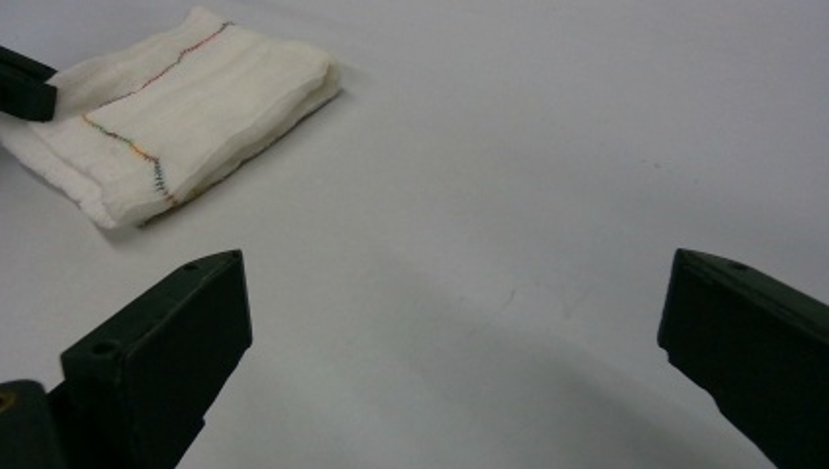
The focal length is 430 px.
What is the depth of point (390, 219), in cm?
17.6
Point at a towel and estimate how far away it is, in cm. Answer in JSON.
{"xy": [176, 108], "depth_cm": 22.5}
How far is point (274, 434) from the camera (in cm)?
13.2
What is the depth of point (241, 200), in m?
0.198
